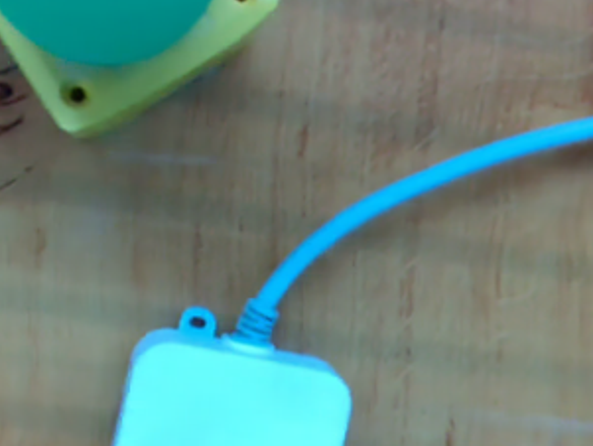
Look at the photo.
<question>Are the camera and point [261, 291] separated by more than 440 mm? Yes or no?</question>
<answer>No</answer>
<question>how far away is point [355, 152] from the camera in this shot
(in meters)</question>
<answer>Approx. 0.321 m</answer>
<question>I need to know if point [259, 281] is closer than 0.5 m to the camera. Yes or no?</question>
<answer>Yes</answer>
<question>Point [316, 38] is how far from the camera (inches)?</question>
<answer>Approx. 12.5 in</answer>
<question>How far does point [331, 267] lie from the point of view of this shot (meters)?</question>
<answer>Approx. 0.321 m</answer>
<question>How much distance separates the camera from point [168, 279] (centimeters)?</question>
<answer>Approx. 31.0 cm</answer>
